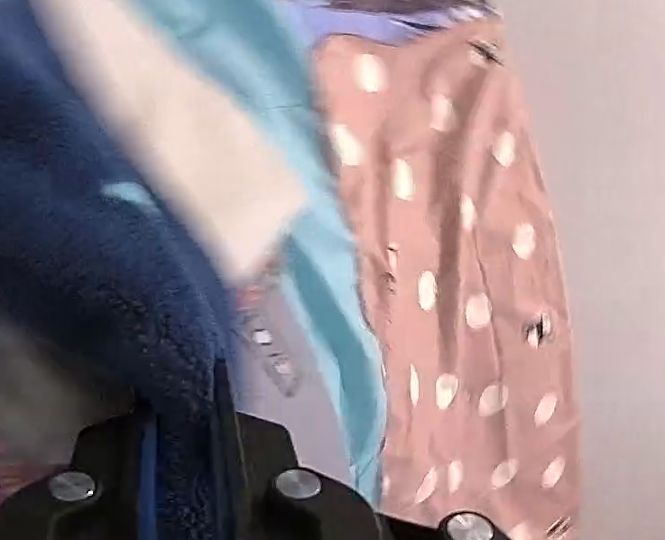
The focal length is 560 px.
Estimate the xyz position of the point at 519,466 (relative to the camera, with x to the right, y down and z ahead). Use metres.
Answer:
(0.450, 0.442, 1.175)

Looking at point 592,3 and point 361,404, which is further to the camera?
point 592,3

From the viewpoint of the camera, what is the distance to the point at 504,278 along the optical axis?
111.1 centimetres

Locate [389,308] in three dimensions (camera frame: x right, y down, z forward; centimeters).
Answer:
(8.3, 5.5, 79.8)

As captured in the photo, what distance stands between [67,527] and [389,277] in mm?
763

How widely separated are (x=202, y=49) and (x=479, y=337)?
0.802 m

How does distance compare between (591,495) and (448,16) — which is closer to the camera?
(448,16)

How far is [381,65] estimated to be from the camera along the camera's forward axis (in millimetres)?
943

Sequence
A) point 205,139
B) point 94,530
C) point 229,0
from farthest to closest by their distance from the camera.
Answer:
point 229,0 → point 205,139 → point 94,530

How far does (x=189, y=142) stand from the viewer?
27.8 cm

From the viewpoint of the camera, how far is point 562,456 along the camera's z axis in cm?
124.1

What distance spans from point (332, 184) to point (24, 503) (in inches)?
24.76

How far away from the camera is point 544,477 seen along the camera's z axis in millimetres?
1217

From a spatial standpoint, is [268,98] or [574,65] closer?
[268,98]

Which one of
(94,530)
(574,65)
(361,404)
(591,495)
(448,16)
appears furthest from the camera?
(591,495)

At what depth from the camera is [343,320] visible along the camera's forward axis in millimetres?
610

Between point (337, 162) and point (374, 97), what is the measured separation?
0.213 metres

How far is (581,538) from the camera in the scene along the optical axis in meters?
1.358

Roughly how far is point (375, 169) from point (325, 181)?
0.796 feet

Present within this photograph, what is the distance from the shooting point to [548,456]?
1216mm

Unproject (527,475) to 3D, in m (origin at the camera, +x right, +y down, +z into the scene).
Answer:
(0.481, 0.472, 1.190)

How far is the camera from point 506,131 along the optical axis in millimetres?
1099

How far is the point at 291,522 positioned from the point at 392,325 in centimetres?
74.9
